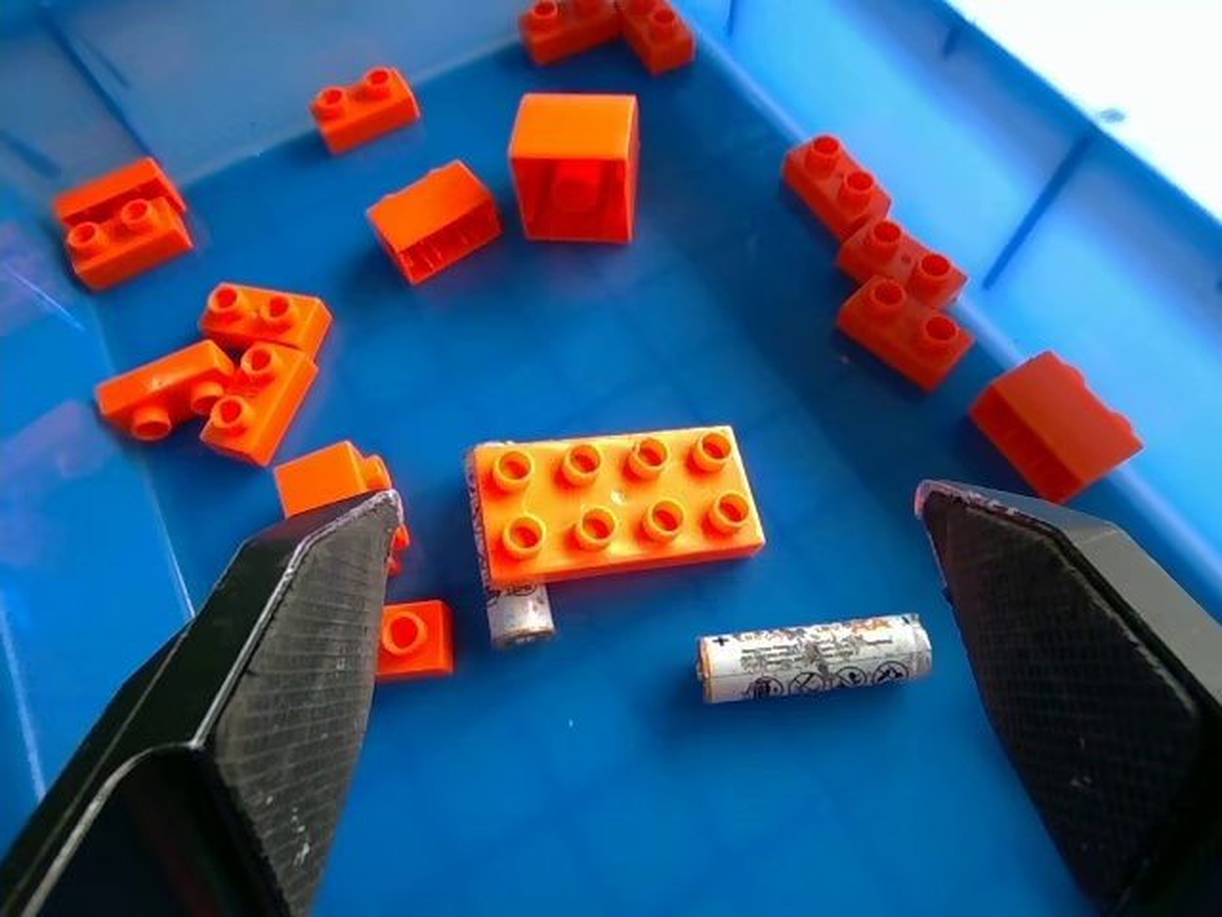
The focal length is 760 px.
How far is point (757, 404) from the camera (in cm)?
19.3
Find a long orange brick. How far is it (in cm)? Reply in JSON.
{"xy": [611, 501], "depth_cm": 16.6}
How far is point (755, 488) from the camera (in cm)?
18.3
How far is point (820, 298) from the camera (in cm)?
20.4
